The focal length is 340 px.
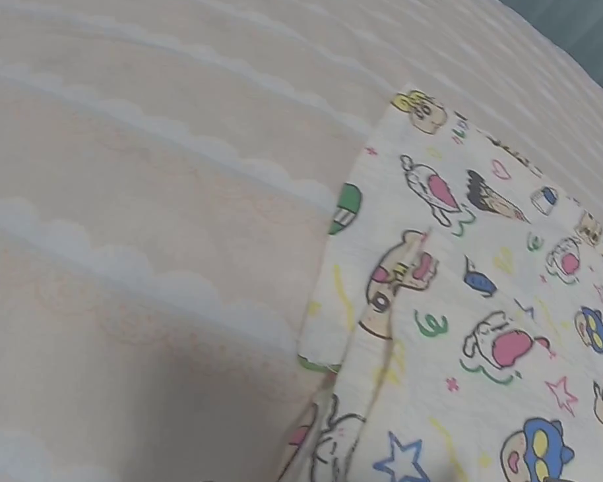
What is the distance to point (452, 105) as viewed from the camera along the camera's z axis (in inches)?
11.63

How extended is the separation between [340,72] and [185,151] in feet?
0.488

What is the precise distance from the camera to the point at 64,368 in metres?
0.105

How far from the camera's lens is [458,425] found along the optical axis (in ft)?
0.393

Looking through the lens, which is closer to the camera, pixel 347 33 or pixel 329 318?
pixel 329 318

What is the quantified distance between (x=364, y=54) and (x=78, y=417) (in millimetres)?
320

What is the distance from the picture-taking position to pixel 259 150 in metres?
0.188

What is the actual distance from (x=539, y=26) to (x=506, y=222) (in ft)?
4.632

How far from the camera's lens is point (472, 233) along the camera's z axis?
19.6cm

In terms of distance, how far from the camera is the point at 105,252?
134 millimetres

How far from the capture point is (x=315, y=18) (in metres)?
0.307

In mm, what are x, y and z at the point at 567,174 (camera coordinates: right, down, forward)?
(296, -93, 324)

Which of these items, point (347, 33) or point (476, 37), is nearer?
point (347, 33)

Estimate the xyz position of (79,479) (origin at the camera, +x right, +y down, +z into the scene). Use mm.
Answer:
(-76, 70, 86)

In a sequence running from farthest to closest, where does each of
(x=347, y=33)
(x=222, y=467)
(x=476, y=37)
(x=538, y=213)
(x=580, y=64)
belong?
(x=580, y=64) > (x=476, y=37) > (x=347, y=33) > (x=538, y=213) > (x=222, y=467)

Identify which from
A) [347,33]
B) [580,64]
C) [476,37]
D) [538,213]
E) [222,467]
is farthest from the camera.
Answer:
[580,64]

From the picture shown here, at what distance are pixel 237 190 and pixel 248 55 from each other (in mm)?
128

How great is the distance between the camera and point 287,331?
13.5cm

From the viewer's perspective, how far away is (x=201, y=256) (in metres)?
0.144

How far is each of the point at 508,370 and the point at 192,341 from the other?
0.151m

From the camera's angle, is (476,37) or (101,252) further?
(476,37)

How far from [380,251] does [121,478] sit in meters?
0.144

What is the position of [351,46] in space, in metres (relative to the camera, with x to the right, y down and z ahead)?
(0.037, -0.175, 0.293)
